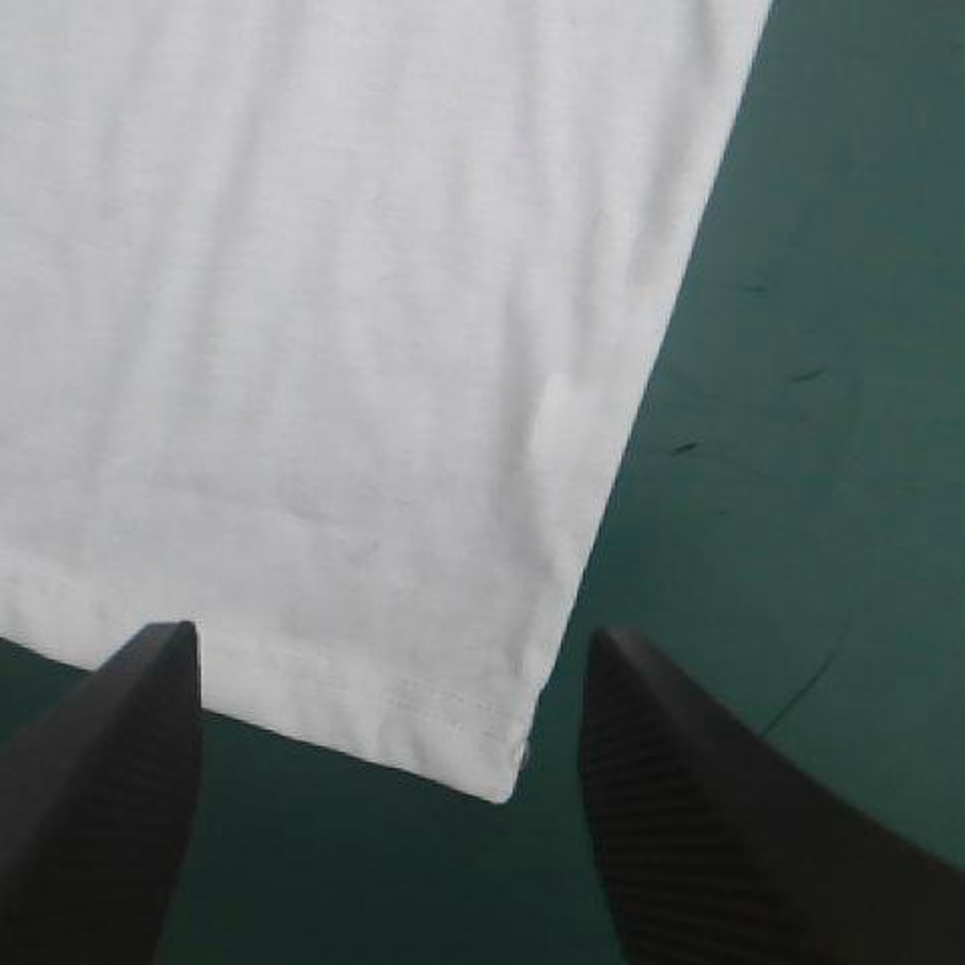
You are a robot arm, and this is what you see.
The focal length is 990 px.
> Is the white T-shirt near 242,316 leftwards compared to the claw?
Yes.
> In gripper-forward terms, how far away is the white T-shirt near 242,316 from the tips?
Approx. 143 mm.
